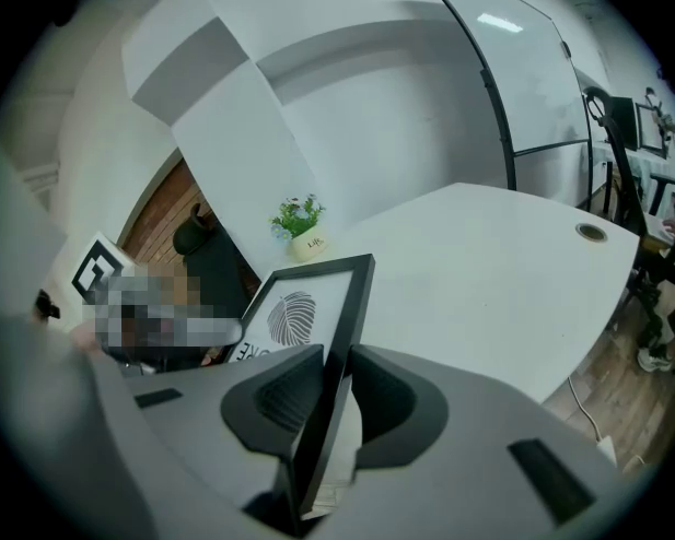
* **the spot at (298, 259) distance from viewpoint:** 493 mm.
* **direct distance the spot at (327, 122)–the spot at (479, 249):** 713 mm.
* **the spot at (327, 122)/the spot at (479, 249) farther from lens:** The spot at (327, 122).
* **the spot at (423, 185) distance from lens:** 675 mm.
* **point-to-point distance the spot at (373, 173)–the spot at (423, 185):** 254 mm.
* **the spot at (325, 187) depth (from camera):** 676 mm.
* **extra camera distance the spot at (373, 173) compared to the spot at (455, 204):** 282 mm.
